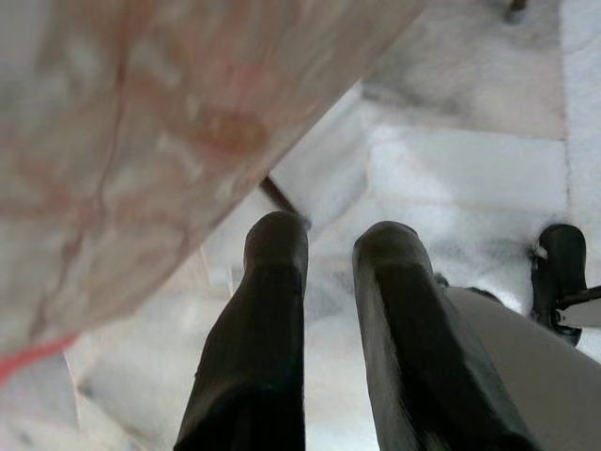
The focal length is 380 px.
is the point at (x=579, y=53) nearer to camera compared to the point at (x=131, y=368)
yes

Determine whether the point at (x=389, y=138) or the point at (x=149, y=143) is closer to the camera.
It looks like the point at (x=149, y=143) is nearer.

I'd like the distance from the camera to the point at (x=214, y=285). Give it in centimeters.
68.5 cm from the camera.

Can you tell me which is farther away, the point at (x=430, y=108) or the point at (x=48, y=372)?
That would be the point at (x=48, y=372).

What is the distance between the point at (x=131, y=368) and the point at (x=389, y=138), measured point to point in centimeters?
roughly 63.8 cm

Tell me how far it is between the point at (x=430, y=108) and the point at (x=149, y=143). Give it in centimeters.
Best guess: 52.7 cm.

